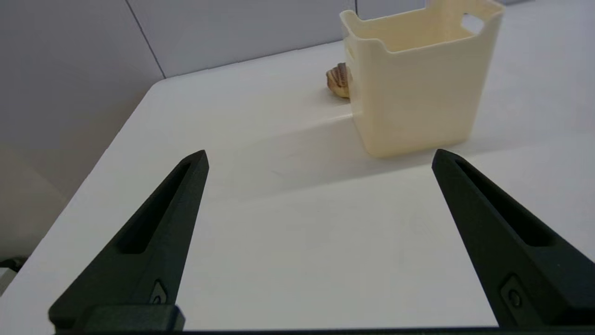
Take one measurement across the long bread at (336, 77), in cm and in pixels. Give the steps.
Actual size ~ 4.2 cm
Endpoints: (336, 65), (338, 96)
Size in the image = sqrt((338 - 336)**2 + (96 - 65)**2) = 31 px
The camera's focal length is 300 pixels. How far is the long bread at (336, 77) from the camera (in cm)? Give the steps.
Depth = focal length * actual size / size in the image = 300 * 4.2 / 31 = 40.6 cm
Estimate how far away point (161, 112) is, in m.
0.500
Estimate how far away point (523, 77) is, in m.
0.378
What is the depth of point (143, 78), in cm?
59.1
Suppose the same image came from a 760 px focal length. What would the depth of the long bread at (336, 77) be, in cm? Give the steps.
Depth = focal length * actual size / size in the image = 760 * 4.2 / 31 = 103.0 cm
